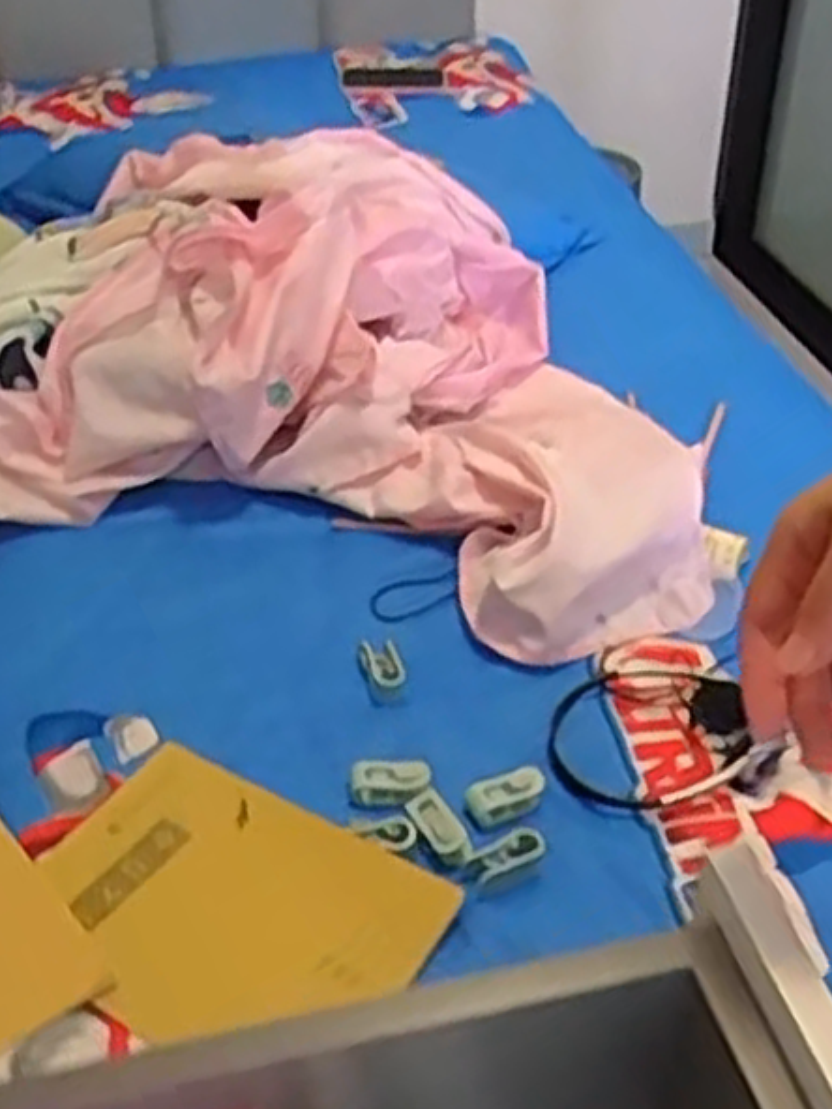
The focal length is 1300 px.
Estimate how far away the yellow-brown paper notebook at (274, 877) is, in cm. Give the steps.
Opposite edges: (71, 833), (397, 992)
True size: about 23.4 cm
Size in the image = sqrt((397 - 71)^2 + (992 - 833)^2) = 363 px
Distance from the camera = focal length * true size / size in the image = 1300 * 23.4 / 363 = 83.8 cm
